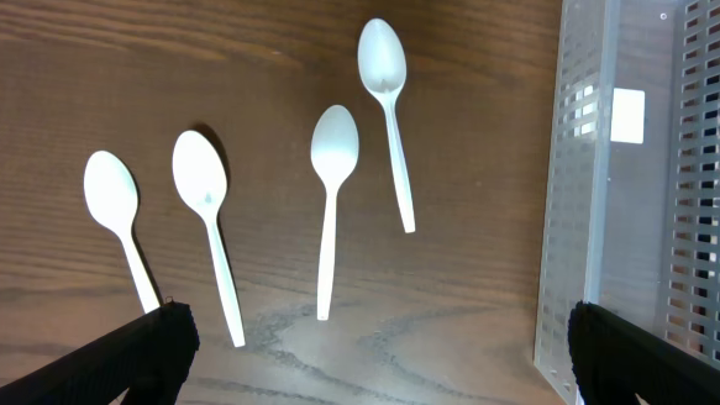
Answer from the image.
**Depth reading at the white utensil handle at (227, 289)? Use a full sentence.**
Along the camera's viewing axis, the white utensil handle at (227, 289) is 309mm out.

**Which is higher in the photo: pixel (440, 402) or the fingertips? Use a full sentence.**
In the photo, the fingertips appear higher than pixel (440, 402).

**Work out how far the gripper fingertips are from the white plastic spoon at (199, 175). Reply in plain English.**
Straight-line range from the fingertips to the white plastic spoon at (199, 175): 253mm.

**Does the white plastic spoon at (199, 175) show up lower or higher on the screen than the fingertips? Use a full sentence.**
In the picture, the white plastic spoon at (199, 175) appears higher than the fingertips.

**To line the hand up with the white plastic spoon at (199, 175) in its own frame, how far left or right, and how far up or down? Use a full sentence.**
The in-plane displacement from the gripper axis to the white plastic spoon at (199, 175) amounts to 135mm left and 57mm down.

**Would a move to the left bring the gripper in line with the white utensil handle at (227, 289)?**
Yes

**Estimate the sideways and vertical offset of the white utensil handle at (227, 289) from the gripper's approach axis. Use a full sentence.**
To center the white utensil handle at (227, 289) on the tool axis, the gripper moves 115mm left and 137mm down.

